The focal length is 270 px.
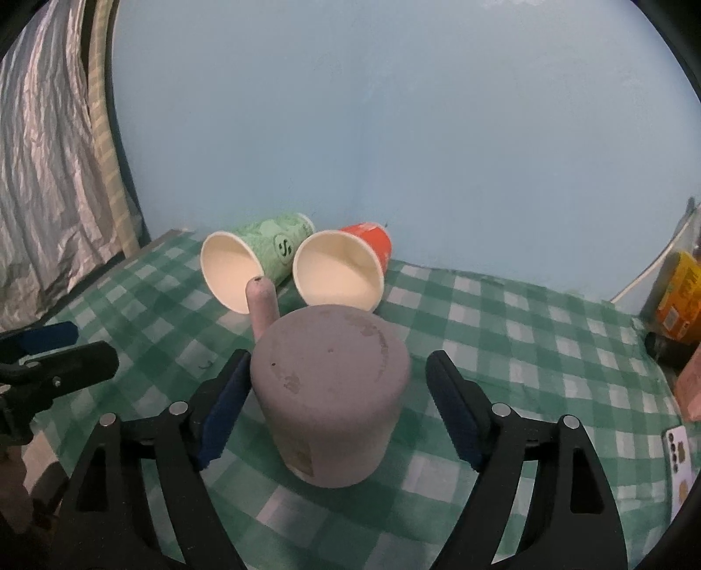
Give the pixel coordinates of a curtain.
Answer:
(40, 176)

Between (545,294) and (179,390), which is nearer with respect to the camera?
(179,390)

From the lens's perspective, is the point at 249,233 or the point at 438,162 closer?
the point at 249,233

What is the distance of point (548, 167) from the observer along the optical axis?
0.715 ft

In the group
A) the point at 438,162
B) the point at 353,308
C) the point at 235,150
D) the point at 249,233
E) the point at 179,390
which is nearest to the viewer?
the point at 353,308

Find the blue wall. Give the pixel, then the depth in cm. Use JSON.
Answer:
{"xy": [394, 132], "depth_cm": 26.6}

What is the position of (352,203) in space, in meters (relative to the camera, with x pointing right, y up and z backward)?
(0.016, 0.103, -0.332)

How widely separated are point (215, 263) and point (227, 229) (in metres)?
0.18

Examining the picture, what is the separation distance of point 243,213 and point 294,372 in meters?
0.36

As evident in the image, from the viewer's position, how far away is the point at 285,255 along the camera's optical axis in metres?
0.27

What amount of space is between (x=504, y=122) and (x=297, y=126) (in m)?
0.25

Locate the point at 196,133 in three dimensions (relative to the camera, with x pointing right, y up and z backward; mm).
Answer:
(-229, 242, -340)

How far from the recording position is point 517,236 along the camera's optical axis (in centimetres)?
27.8

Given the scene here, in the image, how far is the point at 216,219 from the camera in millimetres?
420

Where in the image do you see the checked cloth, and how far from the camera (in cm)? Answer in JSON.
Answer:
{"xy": [525, 351], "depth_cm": 21.6}

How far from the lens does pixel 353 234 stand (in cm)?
23.8

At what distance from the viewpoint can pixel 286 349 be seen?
0.11m

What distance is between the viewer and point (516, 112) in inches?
7.90

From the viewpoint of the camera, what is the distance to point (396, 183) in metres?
0.30

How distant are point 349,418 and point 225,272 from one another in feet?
0.78
